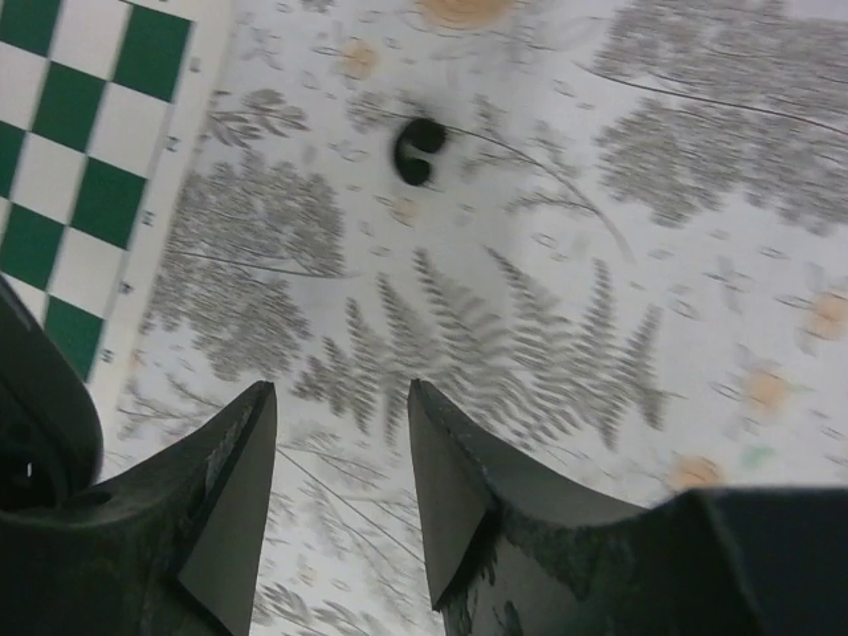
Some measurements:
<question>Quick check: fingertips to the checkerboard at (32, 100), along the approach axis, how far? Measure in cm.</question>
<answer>about 19 cm</answer>
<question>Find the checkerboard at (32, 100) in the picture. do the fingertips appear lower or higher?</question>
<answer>lower</answer>
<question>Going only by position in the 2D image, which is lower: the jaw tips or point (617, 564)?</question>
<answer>point (617, 564)</answer>
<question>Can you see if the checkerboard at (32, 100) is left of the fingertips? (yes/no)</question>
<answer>yes</answer>
